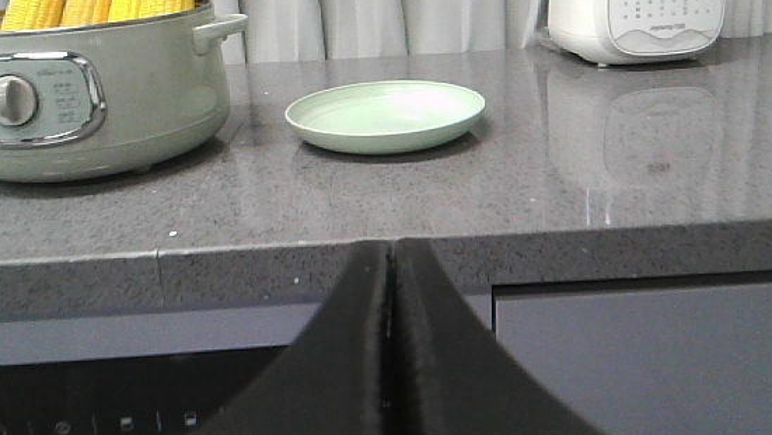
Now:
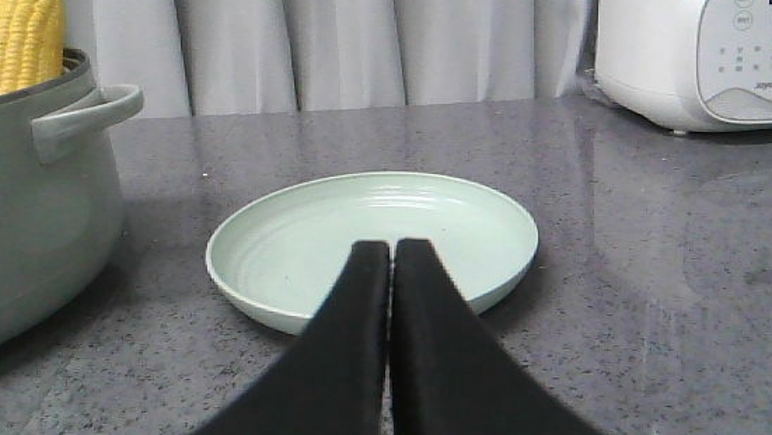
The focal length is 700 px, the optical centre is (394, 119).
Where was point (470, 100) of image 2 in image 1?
[456, 51]
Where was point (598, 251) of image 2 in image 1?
[526, 121]
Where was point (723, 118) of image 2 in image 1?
[628, 52]
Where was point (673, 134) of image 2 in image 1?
[598, 66]
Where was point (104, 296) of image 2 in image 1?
[222, 144]
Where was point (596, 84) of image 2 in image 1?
[549, 37]
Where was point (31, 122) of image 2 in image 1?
[193, 29]
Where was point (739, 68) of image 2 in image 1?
[637, 15]
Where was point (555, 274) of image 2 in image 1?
[497, 131]
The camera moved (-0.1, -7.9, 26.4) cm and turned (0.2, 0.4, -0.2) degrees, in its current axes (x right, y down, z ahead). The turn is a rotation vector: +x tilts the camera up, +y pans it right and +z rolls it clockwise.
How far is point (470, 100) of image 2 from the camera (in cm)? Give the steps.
Match in image 1: (456, 51)
Lens distortion: small
Corrected for the turn = (456, 51) rotated by (-0.2, -0.4, 0.2) degrees = (451, 54)
Parallax in y = 54 - 100 = -46 px
Pixels from centre = 54 - 119 = -65 px
Depth = (focal length * move down - pixels from centre * move ahead) / parallax = (700 * (-7.9) - (-65) * 26.4) / (-46) = (-5530 - (-1716)) / (-46) = -3814 / (-46) = 82.9 cm
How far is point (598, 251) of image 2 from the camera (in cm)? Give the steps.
Match in image 1: (526, 121)
Lens distortion: small
Corrected for the turn = (526, 121) rotated by (-0.2, -0.4, 0.2) degrees = (521, 124)
Parallax in y = 124 - 251 = -127 px
Pixels from centre = 124 - 119 = 5 px
Depth = (focal length * move down - pixels from centre * move ahead) / parallax = (700 * (-7.9) - 5 * 26.4) / (-127) = (-5530 - 132) / (-127) = -5662 / (-127) = 44.6 cm
